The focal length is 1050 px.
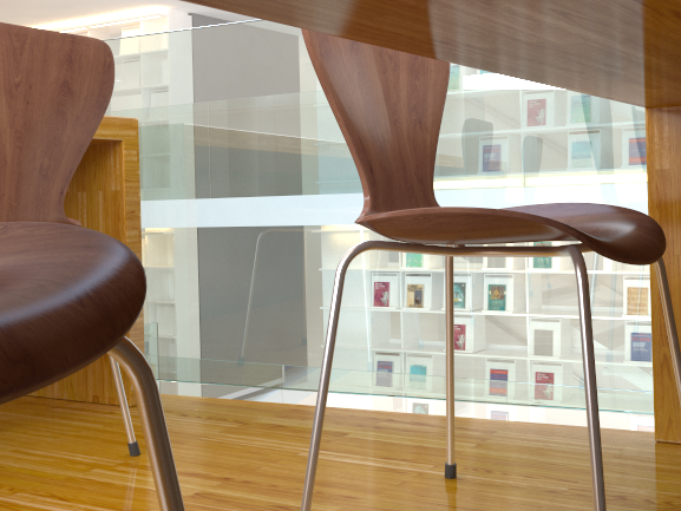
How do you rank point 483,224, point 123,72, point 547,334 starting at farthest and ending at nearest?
point 123,72, point 547,334, point 483,224

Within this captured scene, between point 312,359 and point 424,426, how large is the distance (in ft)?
0.99

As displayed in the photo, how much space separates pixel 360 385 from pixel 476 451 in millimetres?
395

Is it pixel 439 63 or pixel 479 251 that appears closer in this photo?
pixel 479 251

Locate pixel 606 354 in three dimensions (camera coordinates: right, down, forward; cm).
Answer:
(47, 17, 187)

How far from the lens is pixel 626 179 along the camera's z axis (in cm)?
184

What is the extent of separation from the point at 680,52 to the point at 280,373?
1266mm

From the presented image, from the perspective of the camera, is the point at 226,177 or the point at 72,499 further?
the point at 226,177

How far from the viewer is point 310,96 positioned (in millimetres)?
2104

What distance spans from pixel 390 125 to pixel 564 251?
0.33m

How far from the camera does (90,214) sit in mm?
2218

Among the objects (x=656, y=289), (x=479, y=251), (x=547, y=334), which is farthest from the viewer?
(x=547, y=334)

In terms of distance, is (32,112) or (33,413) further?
(33,413)

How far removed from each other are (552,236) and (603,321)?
0.78m

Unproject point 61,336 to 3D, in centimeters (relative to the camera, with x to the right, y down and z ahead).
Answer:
(-12, 4, 45)

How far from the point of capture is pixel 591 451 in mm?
1066

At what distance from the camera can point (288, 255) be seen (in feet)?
7.04

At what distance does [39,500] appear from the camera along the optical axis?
149cm

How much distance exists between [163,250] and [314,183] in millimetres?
404

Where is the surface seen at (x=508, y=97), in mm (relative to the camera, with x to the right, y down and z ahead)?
(307, -290, 1921)

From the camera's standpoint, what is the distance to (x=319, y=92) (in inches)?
82.4

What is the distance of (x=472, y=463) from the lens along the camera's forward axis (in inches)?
65.6

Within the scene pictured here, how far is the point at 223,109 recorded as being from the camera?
2.20 metres
